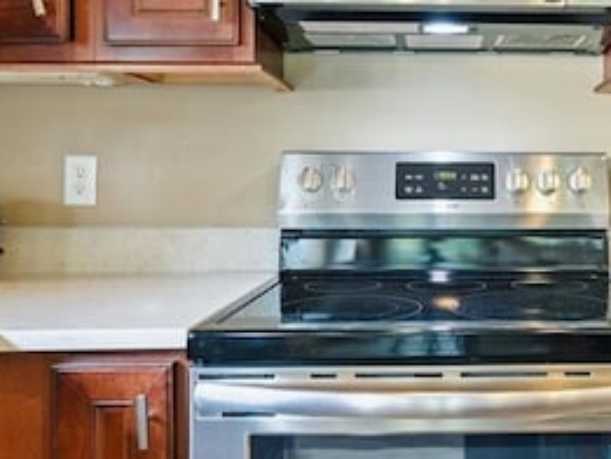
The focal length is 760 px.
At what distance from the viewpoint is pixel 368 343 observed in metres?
1.18

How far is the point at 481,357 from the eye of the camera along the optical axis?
116 centimetres

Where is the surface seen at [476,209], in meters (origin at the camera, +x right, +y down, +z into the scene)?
(0.40, -0.05, 1.72)

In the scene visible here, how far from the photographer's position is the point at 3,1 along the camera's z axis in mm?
1577

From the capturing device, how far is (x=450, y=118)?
1786mm

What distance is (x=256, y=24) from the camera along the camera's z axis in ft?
5.05

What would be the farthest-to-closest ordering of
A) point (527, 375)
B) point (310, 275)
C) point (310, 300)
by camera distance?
point (310, 275), point (310, 300), point (527, 375)

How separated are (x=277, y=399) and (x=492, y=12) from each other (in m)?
0.85

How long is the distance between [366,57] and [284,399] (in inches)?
36.3

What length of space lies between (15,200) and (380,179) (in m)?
0.86

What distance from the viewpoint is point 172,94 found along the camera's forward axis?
190 cm

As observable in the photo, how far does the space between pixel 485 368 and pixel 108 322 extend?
0.60 meters

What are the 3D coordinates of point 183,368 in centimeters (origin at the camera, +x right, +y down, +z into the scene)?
(-18, 21, 126)

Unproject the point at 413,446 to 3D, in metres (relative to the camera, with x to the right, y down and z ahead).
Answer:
(0.17, 0.34, 1.20)

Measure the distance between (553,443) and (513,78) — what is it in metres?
0.92

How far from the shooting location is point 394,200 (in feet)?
5.75

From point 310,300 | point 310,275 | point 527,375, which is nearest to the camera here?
point 527,375

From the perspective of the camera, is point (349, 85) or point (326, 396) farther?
point (349, 85)

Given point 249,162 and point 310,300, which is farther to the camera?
point 249,162

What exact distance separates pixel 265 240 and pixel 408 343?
0.75m

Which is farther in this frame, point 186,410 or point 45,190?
point 45,190

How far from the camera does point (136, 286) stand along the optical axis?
168 centimetres

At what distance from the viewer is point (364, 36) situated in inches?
66.2
